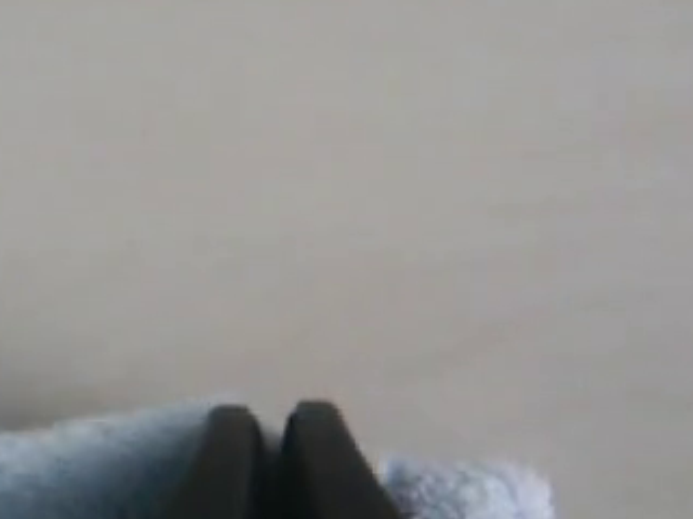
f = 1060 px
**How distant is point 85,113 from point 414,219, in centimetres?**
About 5.1 cm apart.

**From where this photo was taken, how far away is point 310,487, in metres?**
Close to 0.097 m.

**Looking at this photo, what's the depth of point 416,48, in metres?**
I'd say 0.146 m.

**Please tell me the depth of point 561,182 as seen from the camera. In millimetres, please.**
About 144 mm.

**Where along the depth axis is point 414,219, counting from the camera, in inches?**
About 5.8 in.

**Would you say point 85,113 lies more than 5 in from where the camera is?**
Yes

